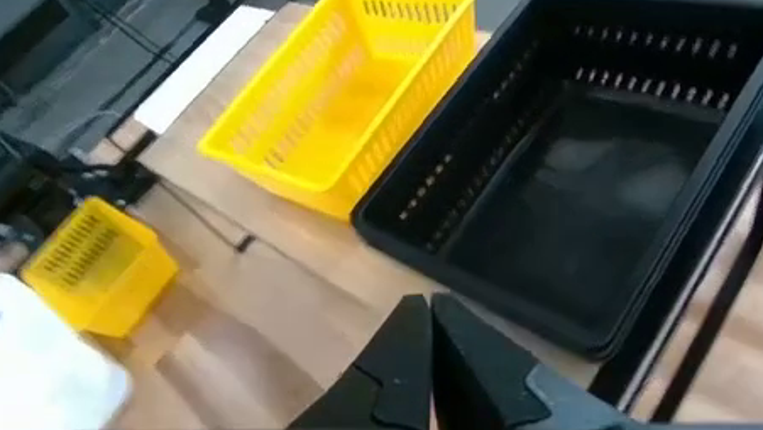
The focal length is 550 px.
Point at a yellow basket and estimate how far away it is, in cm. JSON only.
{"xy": [100, 271], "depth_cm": 62.6}
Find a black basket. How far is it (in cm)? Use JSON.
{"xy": [535, 195], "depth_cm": 25.4}
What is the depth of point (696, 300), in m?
0.36
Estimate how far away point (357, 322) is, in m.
0.46
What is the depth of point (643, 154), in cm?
24.4
